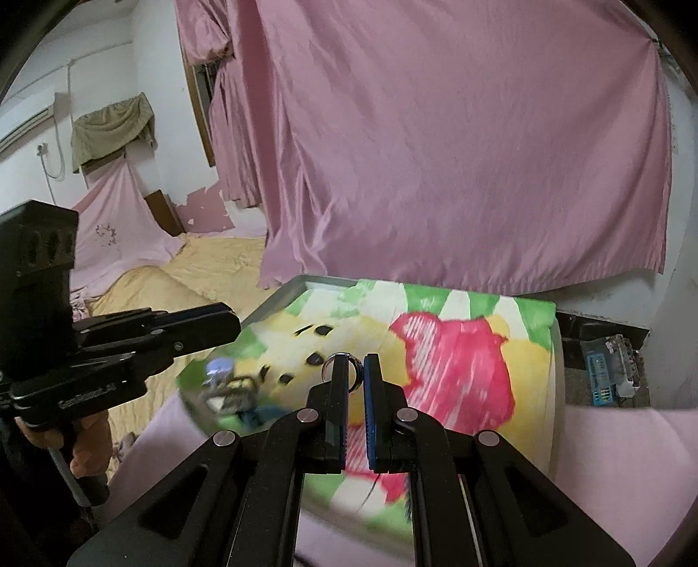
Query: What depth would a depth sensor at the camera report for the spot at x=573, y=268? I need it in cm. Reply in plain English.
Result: Estimated at 64.7 cm.
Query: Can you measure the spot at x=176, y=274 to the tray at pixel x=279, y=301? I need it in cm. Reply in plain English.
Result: 151.1 cm or so.
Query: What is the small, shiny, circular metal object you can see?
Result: It is a plain silver-coloured ring.
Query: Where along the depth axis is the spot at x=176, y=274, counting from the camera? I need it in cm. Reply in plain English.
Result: 146.4 cm or so.
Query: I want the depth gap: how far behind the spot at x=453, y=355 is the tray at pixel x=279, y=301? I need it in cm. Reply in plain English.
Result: That's about 11.4 cm.
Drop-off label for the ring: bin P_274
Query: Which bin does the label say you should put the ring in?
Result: The label says the ring should go in bin P_274.
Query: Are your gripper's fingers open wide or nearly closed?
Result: Nearly closed.
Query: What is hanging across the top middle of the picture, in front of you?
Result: It is a large pink curtain or cloth.
